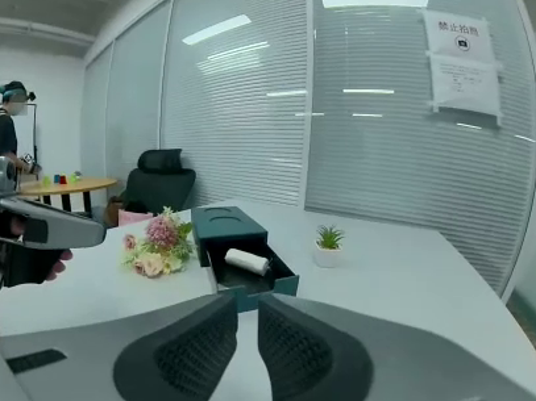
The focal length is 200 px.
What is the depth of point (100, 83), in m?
2.01
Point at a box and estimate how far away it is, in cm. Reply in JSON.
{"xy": [220, 228], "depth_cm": 45.4}
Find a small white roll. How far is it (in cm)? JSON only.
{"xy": [246, 260], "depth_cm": 37.6}
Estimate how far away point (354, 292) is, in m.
0.33
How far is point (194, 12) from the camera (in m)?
1.15
